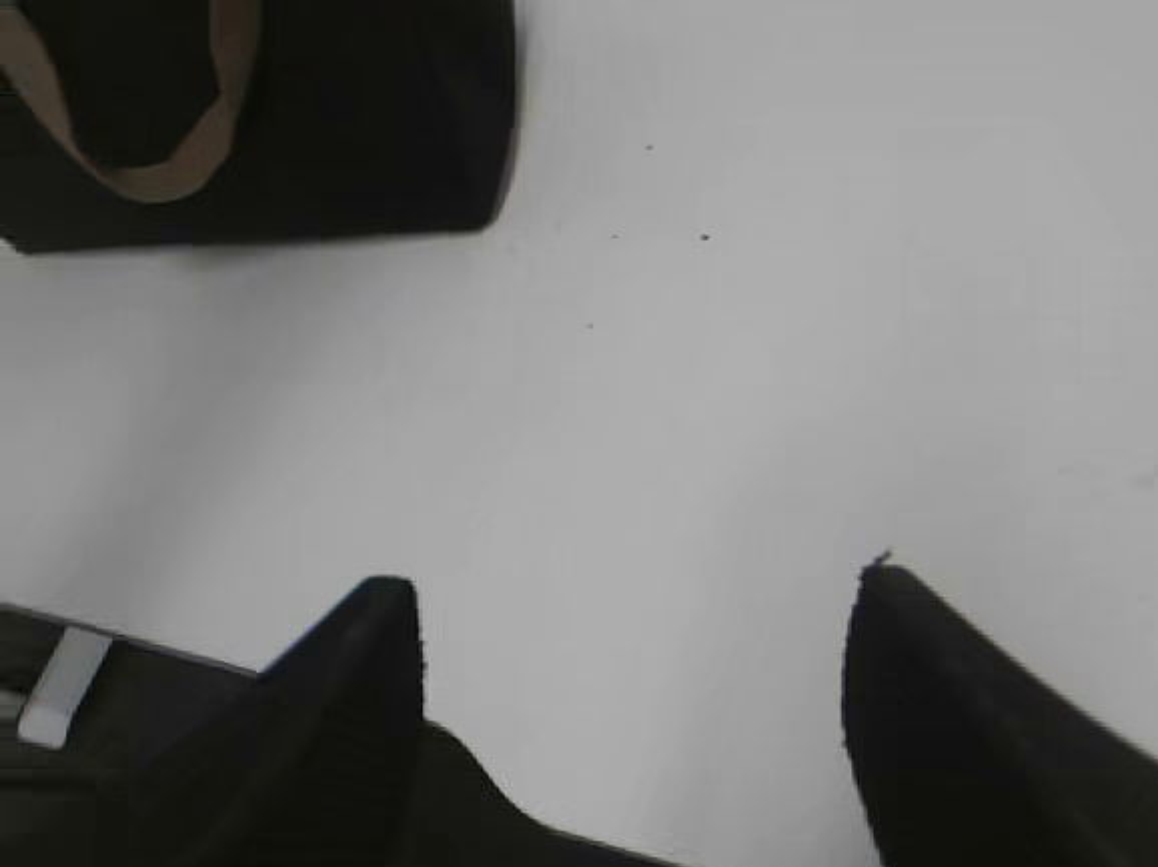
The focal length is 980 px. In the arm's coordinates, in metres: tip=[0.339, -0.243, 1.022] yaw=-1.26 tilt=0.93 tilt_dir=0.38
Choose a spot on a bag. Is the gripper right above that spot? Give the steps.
Bag: pixel (301, 121)
Where the gripper would land: (694, 861)
Error right in the picture: about -0.152 m
Error up in the picture: about 0.287 m
Picture right, in the arm's axes = (cos(yaw), sin(yaw)) = (cos(-1.26), sin(-1.26)) = (0.306, -0.952)
Picture up, in the arm's axes = (-sin(yaw), cos(yaw)) = (0.952, 0.306)
Move = error right * picture right + error up * picture up = -0.152 * (0.306, -0.952) + 0.287 * (0.952, 0.306) = (0.227, 0.233) m
New position = tip + move = (0.339, -0.243) + (0.227, 0.233) = (0.566, -0.010) m
Distance to move = sqrt(0.227^2 + 0.233^2) = 0.325 m
Lined up (within 0.02 m)? 0.325 >= 0.02, so no
